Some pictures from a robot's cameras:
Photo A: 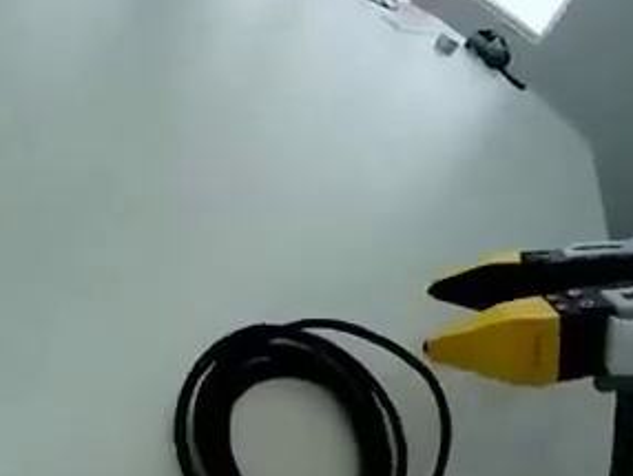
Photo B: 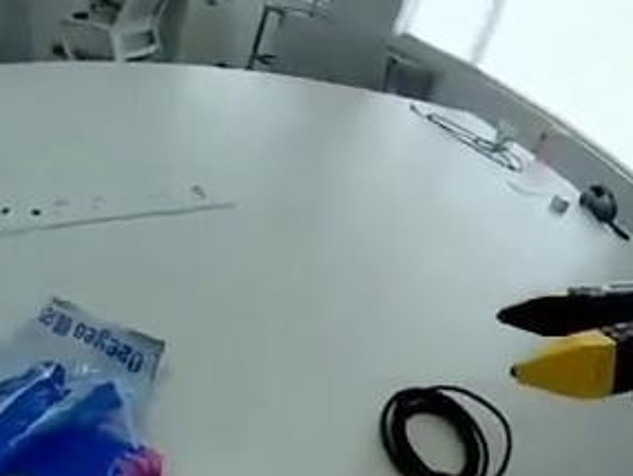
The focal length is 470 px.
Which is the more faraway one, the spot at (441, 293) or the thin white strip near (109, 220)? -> The spot at (441, 293).
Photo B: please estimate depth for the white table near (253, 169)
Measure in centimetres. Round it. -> Approx. 66 cm.
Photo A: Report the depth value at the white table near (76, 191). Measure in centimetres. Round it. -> Approx. 22 cm.
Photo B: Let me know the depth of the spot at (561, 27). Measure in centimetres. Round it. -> Approx. 204 cm.
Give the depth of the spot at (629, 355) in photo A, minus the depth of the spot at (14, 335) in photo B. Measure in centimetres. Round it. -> -15 cm.
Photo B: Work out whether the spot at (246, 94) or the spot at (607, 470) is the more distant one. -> The spot at (246, 94).
